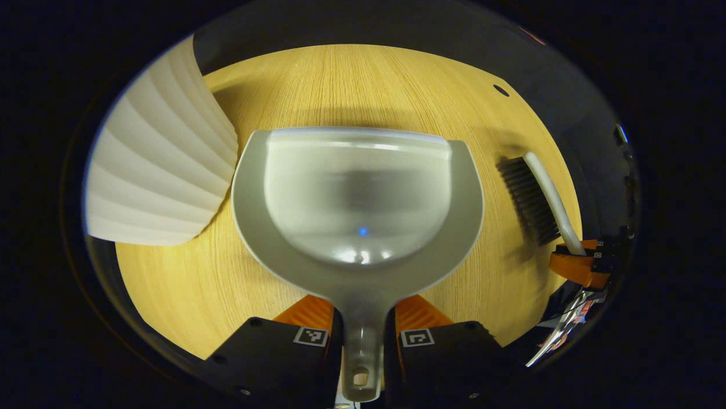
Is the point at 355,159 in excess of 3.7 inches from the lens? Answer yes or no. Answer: yes
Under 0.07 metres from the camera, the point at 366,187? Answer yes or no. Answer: no
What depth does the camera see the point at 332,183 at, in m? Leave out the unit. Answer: 0.152
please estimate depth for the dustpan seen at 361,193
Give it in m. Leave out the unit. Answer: 0.153
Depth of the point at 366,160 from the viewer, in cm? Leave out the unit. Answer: 15.5
